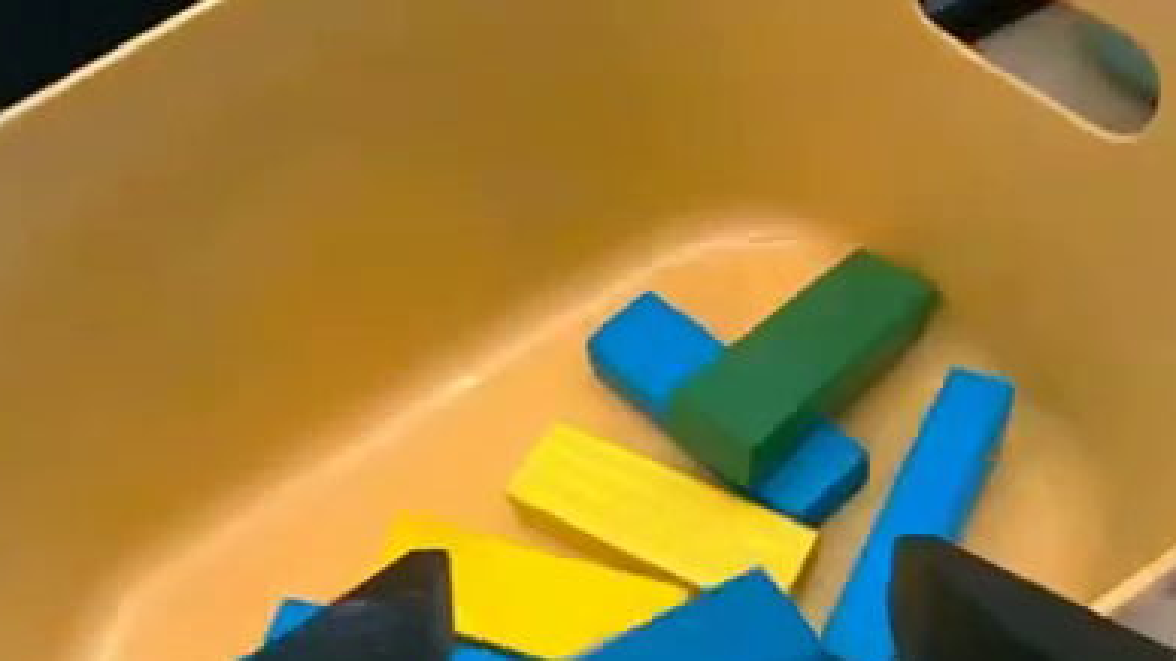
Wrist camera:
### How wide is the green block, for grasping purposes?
Roughly 0.027 m

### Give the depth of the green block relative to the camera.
Roughly 0.233 m

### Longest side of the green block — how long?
Roughly 0.071 m

